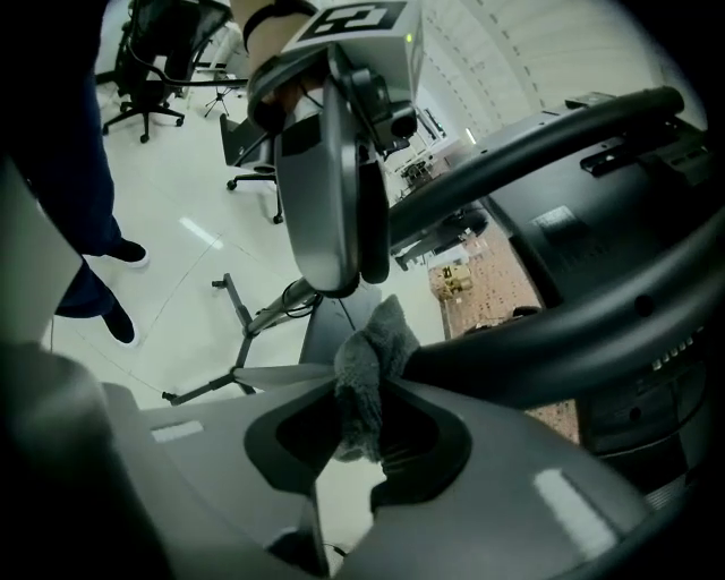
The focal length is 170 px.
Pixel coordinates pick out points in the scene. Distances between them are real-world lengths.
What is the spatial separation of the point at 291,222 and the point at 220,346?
0.873 metres

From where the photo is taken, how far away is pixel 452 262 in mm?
3385

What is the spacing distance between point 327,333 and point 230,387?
66.0 centimetres

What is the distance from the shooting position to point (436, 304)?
3309 millimetres

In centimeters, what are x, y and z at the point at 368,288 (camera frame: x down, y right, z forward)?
(-0.4, 1.5, 53.5)

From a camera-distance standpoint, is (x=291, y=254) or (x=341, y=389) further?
(x=291, y=254)

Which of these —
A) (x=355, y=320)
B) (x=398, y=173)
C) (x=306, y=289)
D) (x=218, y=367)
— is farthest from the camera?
(x=398, y=173)

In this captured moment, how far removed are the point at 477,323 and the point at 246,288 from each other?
3340 mm

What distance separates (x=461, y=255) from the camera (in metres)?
3.338

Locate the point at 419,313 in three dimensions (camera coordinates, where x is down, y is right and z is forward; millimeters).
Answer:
(375, 886, 2624)

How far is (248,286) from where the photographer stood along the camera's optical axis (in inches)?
32.42

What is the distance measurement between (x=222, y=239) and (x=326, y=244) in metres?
1.088

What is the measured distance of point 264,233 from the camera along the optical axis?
100.4 centimetres

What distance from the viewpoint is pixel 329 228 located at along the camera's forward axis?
0.063 meters

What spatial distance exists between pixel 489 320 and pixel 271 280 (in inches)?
128.28

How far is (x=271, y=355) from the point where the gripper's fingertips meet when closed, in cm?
86.9

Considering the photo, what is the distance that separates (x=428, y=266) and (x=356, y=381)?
155.49 inches

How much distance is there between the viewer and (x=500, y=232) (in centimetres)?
303.0

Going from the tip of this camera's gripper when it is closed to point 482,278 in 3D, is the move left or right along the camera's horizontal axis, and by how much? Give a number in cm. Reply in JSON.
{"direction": "right", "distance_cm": 235.5}

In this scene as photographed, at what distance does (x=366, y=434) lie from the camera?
0.254 feet

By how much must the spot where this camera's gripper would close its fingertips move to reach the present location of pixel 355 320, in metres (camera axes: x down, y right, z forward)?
(0.029, -0.016, 0.347)

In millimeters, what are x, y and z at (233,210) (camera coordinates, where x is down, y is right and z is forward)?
(-507, -826, 877)

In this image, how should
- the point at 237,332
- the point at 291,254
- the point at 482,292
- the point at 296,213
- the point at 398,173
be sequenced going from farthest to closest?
the point at 398,173, the point at 482,292, the point at 291,254, the point at 237,332, the point at 296,213

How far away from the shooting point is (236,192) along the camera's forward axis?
3.018ft

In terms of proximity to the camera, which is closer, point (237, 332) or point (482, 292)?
point (237, 332)

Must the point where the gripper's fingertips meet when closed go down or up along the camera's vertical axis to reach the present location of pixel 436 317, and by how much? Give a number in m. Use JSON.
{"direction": "down", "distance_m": 0.480}

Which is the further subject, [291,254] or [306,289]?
[291,254]
